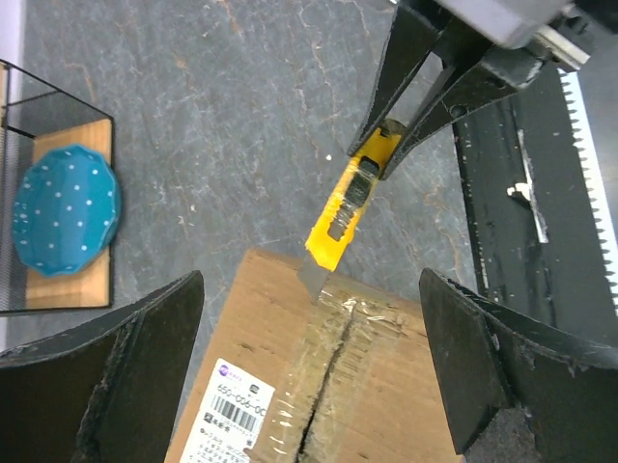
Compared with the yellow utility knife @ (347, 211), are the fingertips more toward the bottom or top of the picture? bottom
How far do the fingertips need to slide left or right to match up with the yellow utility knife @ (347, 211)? right: 2.1 cm
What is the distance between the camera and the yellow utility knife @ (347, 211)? approximately 22.8 cm
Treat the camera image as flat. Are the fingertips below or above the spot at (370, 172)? below
